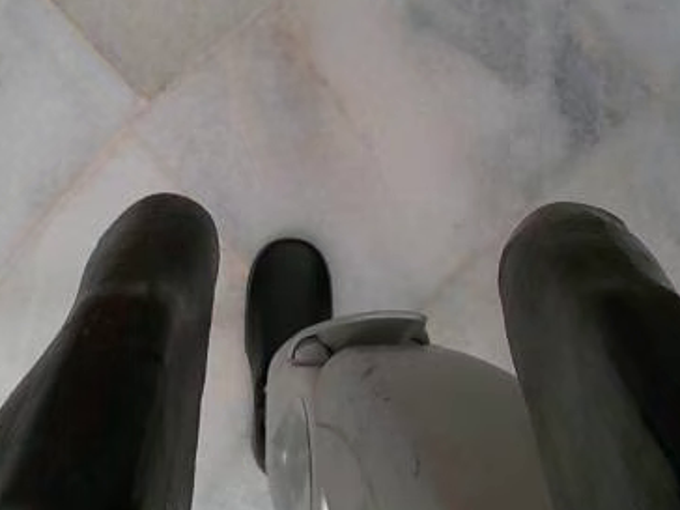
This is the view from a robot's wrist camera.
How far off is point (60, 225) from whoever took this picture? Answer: ~0.619 m
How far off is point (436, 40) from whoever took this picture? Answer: ~0.644 m
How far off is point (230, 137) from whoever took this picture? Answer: ~0.629 m
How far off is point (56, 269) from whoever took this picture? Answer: ~0.621 m
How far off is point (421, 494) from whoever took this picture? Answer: ~0.159 m
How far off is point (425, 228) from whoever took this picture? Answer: ~0.653 m
